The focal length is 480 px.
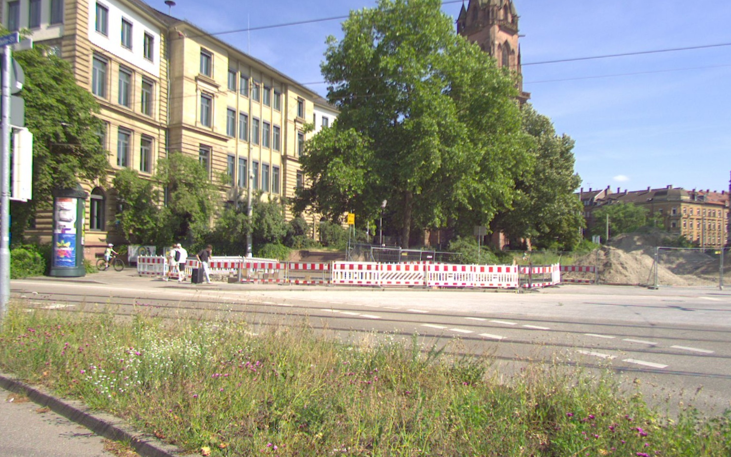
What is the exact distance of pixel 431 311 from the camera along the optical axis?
12553 millimetres

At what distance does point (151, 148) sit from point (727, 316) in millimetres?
37476

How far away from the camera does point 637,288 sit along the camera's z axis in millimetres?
24507

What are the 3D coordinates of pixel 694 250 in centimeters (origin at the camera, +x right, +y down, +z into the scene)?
(2347, 154, 3651)

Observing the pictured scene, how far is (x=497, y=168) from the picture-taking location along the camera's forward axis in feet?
117

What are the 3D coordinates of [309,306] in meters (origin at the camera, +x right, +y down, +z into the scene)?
(-1.56, 2.10, 13.16)

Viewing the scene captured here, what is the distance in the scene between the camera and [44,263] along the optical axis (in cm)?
2377

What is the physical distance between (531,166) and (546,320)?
28891 mm

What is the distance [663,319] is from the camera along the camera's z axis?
11564 mm

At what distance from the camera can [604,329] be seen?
10127 mm

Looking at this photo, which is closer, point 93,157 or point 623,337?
point 623,337

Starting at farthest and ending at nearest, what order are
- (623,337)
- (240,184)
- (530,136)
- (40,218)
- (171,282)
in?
(240,184) > (530,136) > (40,218) > (171,282) > (623,337)

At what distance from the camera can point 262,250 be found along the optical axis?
2970cm

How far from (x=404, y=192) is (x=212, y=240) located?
15699mm

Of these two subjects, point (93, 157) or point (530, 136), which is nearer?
point (93, 157)

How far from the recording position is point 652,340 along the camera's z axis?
8.75 metres

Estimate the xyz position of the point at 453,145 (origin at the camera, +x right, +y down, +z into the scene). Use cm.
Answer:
(593, -547, 3343)

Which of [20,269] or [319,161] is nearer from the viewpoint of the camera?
[20,269]

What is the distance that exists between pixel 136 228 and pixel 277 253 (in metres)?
10.3

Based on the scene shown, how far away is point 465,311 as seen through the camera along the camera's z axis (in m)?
12.6

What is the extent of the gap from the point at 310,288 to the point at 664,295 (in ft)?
49.5

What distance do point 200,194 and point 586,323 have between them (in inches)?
1085

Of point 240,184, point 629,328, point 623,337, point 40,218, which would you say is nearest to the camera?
point 623,337
